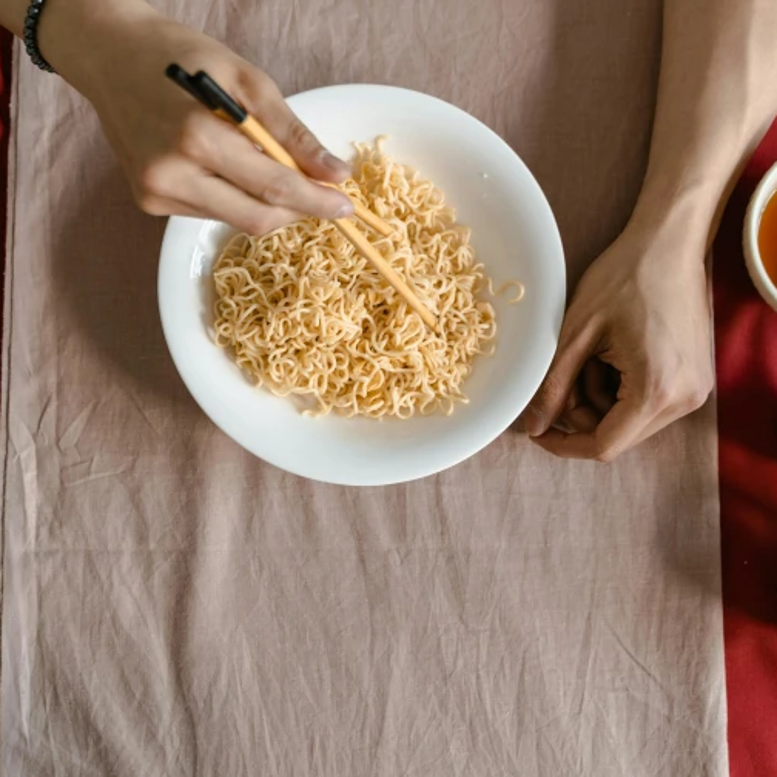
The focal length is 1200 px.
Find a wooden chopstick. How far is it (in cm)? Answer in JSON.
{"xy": [346, 225], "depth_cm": 63.4}
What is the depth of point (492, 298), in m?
0.714
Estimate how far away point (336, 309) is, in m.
0.702
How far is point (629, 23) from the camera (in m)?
0.756
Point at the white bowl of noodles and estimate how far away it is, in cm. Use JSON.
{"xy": [361, 319], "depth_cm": 71.2}
